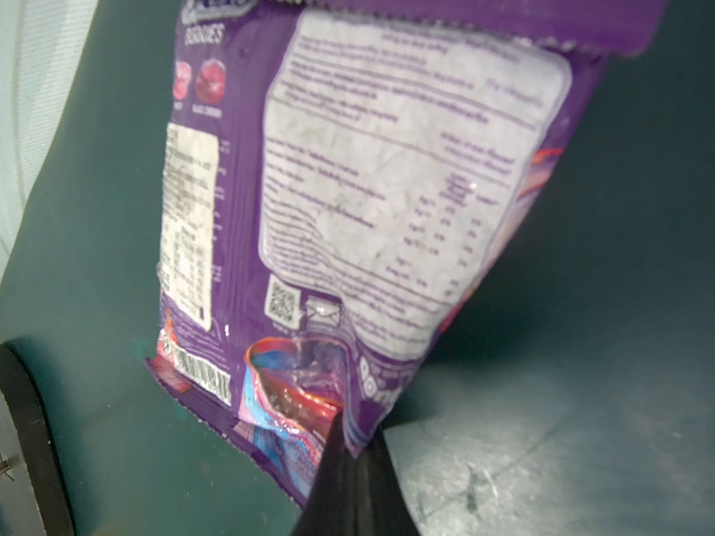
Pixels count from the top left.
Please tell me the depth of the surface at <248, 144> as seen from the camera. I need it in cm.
About 7.6 centimeters
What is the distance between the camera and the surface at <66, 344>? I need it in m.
About 0.219 meters
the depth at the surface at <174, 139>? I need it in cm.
About 9.3 centimeters
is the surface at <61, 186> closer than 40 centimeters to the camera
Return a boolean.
True
